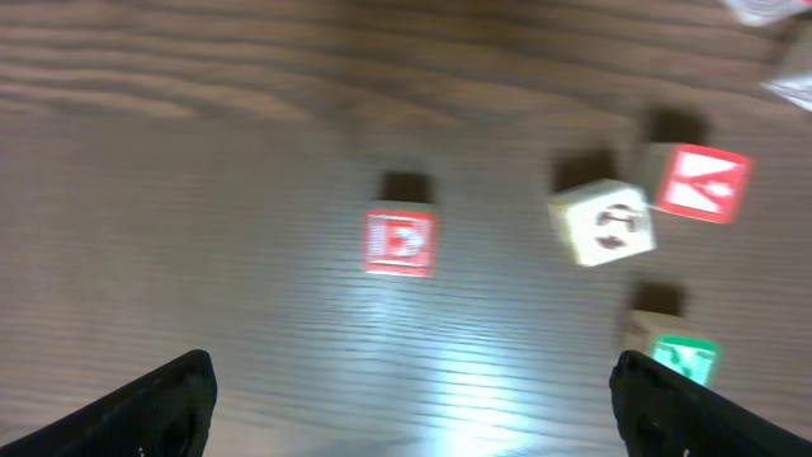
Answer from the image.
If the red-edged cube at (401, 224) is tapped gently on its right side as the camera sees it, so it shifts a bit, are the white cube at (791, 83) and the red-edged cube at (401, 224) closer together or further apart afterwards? further apart
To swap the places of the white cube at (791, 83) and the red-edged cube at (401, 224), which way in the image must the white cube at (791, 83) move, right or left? left
